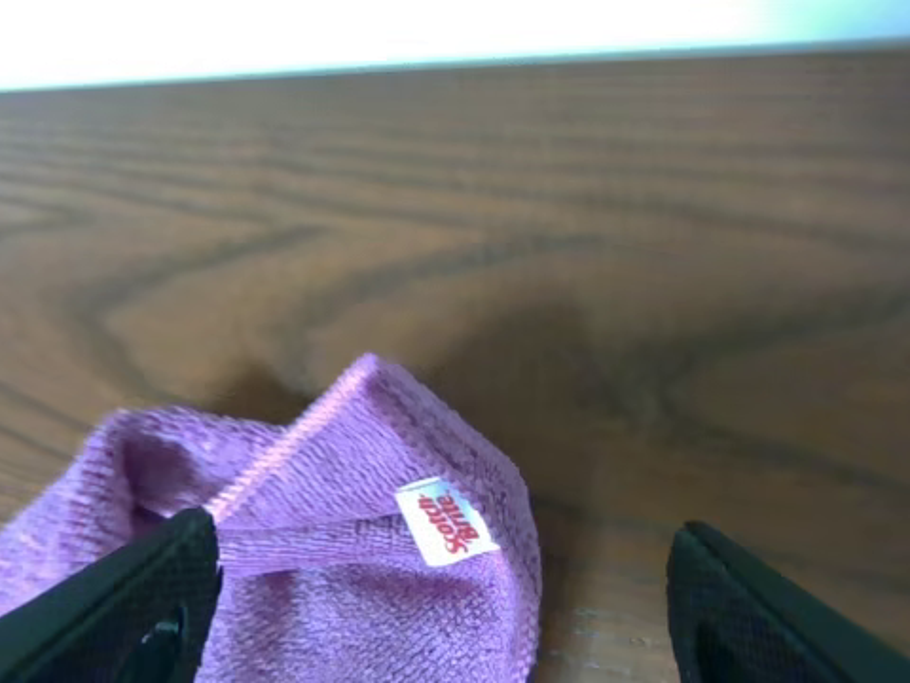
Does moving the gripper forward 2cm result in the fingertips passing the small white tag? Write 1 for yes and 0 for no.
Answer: 0
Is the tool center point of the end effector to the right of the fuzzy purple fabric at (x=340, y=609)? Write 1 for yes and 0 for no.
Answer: 1
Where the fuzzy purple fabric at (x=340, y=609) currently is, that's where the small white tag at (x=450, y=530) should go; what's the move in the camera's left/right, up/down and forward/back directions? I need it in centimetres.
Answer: Left 2.9cm; down 2.7cm; forward 1.8cm.
